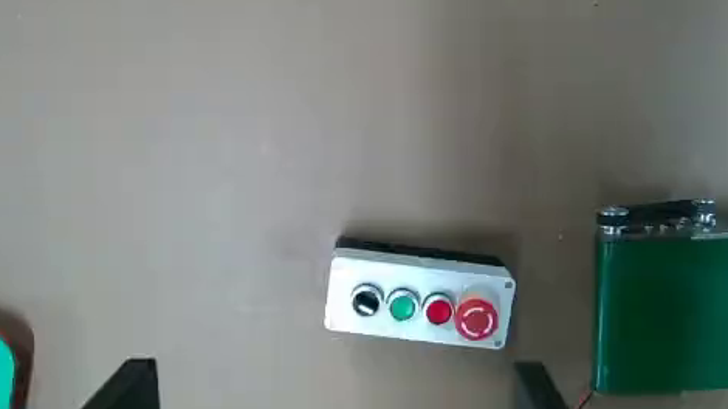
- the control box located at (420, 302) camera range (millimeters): 546
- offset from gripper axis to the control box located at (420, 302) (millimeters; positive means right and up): (47, -113)
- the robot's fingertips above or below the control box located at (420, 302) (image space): below
